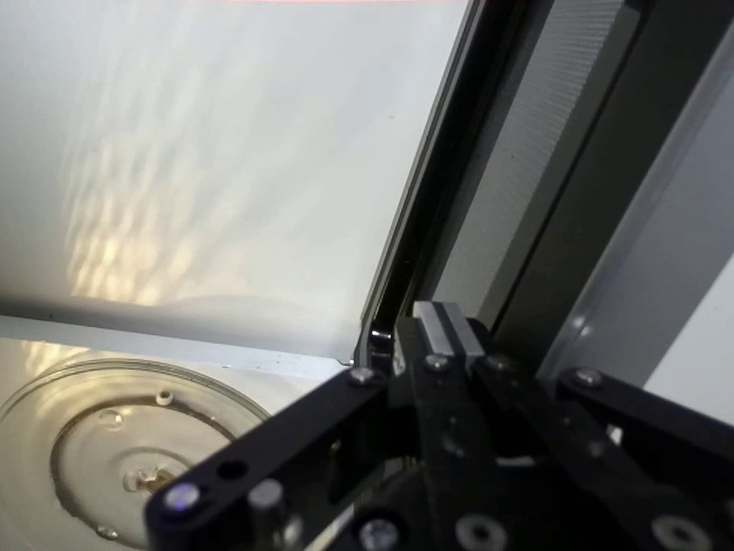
Is pixel (300, 466) or pixel (100, 501) the nearer one?
pixel (300, 466)
I want to know how far pixel (667, 513) is from the camera. In mm, please.
around 76 millimetres
Pixel (365, 236) — depth in mm?
around 393 millimetres
From this vantage point, how far off is pixel (7, 467) in mm?
around 416 millimetres
Pixel (331, 22) closer than 800 millimetres to the lens?
yes
I need to know if pixel (209, 205) is closer than 800 millimetres to the camera.
yes
